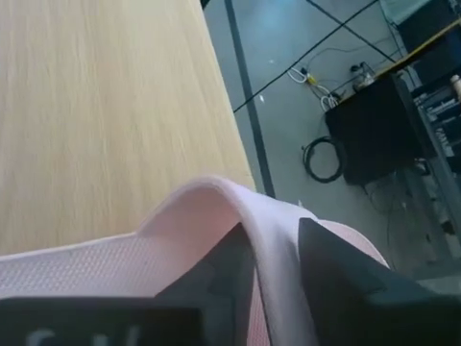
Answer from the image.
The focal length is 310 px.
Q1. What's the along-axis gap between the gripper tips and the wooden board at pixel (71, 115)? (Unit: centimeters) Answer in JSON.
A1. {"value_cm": 19.8}

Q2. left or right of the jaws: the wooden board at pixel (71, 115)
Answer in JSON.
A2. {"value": "left"}

